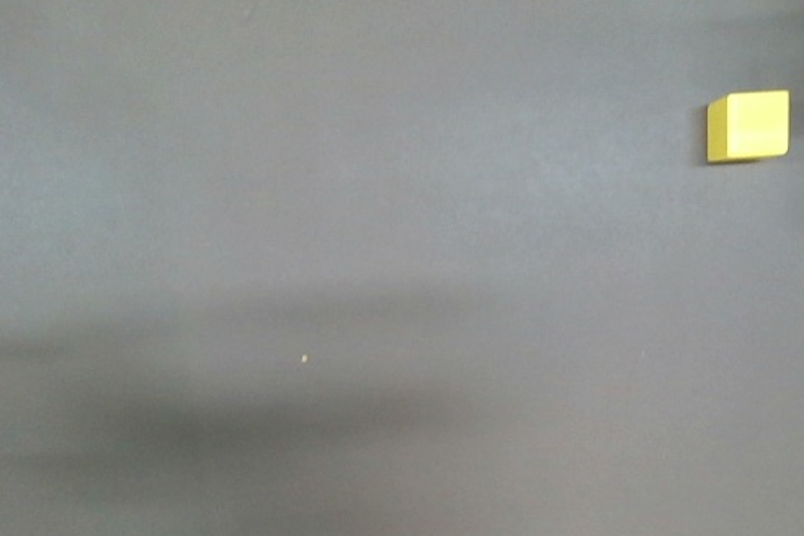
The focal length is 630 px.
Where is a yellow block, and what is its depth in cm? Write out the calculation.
Position in the image: (749, 123)
Edge pixels: (708, 128), (788, 123)
Span in the image = sqrt((788 - 708)^2 + (128 - 123)^2) = 80 px
Real span ≈ 6.2 cm
Distance from the camera = focal length * real span / span in the image = 630 * 6.2 / 80 = 48.8 cm
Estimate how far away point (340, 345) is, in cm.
58.0
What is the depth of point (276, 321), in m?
0.576
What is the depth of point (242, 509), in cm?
60.5
